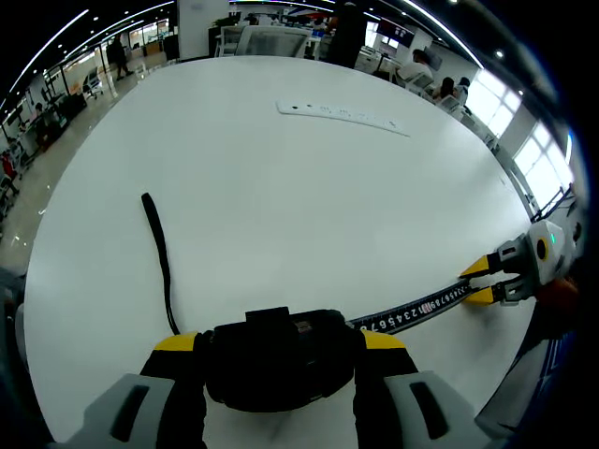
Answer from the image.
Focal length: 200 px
Operator: Estimate how far the point at (173, 321) lies from the point at (225, 169) in the physical scene. Answer in a sentence.
Robot: The vector from the point at (225, 169) to the point at (173, 321) has a length of 16.8 centimetres.
Operator: So which is further, the point at (124, 304) or the point at (175, 120)? Answer in a sentence.
Robot: Of the point at (124, 304) and the point at (175, 120), the more remote from the camera is the point at (175, 120).
Operator: From where the camera stands, is the point at (173, 321) or the point at (220, 210) closer? Answer in a sentence.
Robot: Between the point at (173, 321) and the point at (220, 210), the one that comes first in depth is the point at (173, 321).
Operator: What's the depth to the point at (432, 230)? Answer in a sentence.
Robot: The camera sees the point at (432, 230) at a depth of 21.6 centimetres.
Operator: How distant is the point at (220, 210) from the point at (124, 304)? Answer in a sentence.
Robot: Going straight from the point at (124, 304) to the point at (220, 210) covers 13.5 centimetres.
